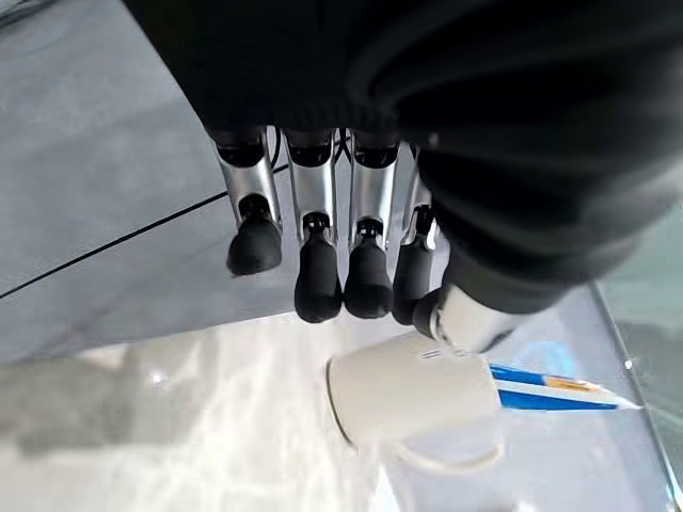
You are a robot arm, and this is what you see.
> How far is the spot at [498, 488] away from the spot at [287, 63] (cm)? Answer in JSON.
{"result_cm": 52.6}
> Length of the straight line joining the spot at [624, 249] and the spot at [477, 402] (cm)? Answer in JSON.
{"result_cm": 23.2}
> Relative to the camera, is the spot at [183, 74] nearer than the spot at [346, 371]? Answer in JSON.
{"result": true}
